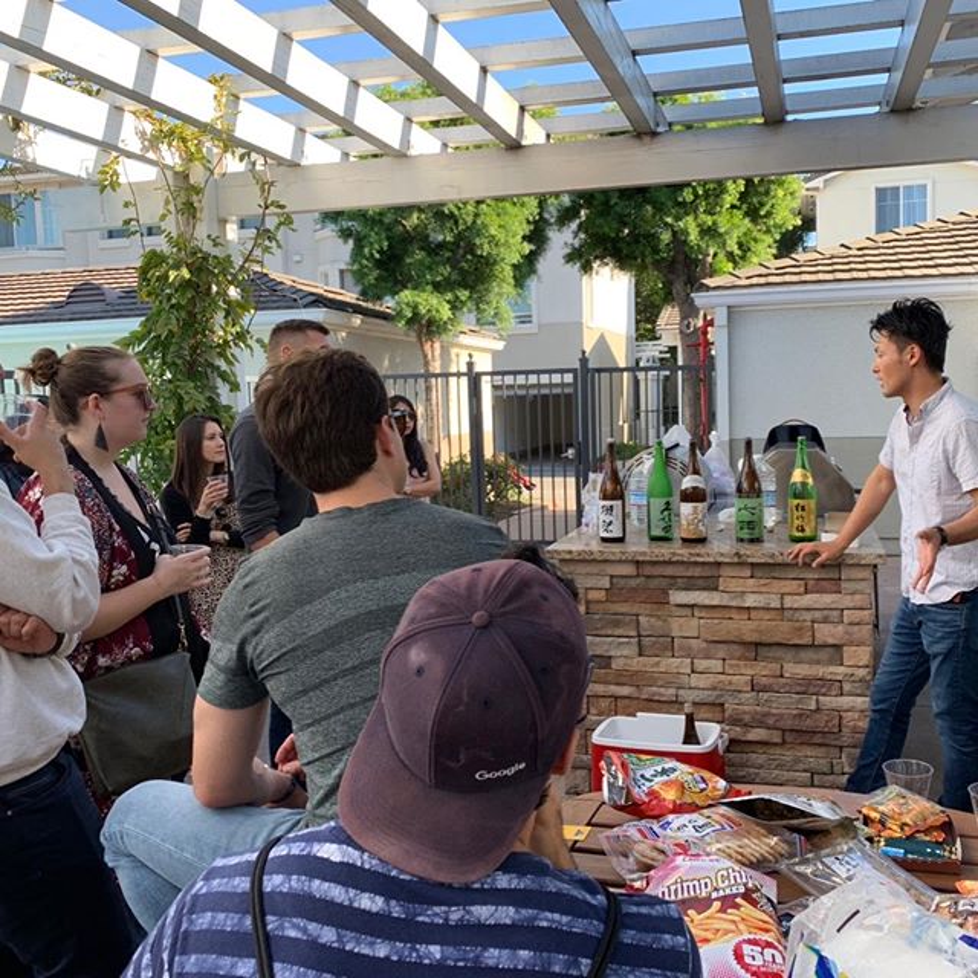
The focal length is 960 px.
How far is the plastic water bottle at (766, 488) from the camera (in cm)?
399.4
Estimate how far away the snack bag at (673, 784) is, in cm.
209.6
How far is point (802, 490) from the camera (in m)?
3.45
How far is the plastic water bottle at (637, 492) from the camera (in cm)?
379.7
